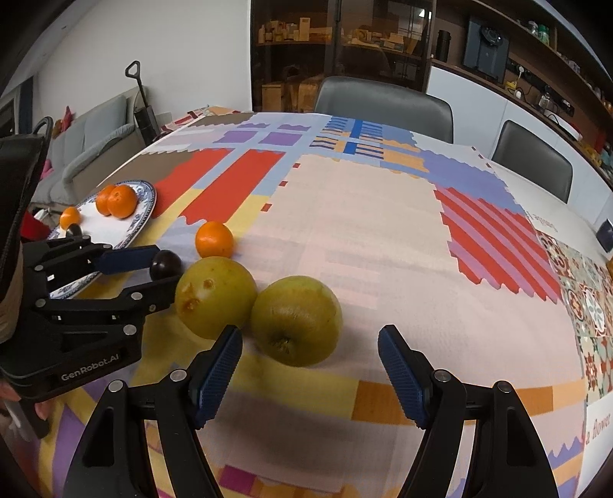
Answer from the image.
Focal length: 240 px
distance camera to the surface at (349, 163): 30.5 centimetres
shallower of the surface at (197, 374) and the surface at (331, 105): The surface at (197, 374)
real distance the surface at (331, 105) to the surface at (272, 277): 53.7 centimetres
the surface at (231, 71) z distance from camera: 110.5 centimetres
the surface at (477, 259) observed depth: 19.7 centimetres
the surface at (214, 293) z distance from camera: 11.2 centimetres
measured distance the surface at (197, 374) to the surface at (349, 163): 30.9 centimetres
